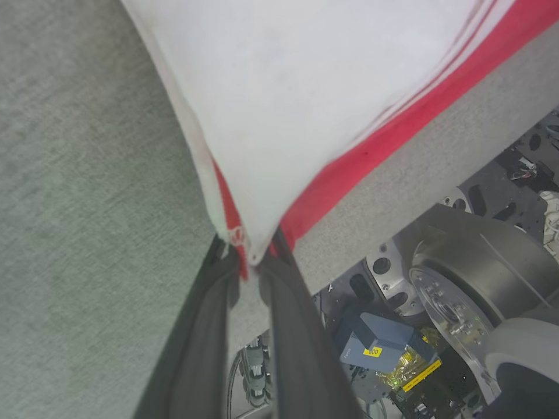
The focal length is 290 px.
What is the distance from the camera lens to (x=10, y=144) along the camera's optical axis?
80 mm

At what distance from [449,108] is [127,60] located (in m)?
0.126

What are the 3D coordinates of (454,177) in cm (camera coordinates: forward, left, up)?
(14.8, -8.8, 1.6)

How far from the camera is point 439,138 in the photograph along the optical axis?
0.133 meters

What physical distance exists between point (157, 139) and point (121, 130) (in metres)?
0.011

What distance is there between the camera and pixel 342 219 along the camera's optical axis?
0.451 feet

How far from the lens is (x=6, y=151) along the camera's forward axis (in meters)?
0.080

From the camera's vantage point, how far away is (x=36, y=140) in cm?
8.2

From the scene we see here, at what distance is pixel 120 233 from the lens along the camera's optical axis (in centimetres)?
10.1

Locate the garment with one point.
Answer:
(297, 117)

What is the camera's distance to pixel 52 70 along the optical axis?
0.252ft

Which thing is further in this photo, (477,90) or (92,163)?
(477,90)

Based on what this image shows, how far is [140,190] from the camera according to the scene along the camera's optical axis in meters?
0.097

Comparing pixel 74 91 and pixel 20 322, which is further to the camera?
pixel 20 322

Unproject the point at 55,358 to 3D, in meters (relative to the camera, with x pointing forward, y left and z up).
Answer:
(0.114, 0.095, -0.064)

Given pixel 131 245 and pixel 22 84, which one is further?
pixel 131 245

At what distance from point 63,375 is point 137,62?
0.135 meters
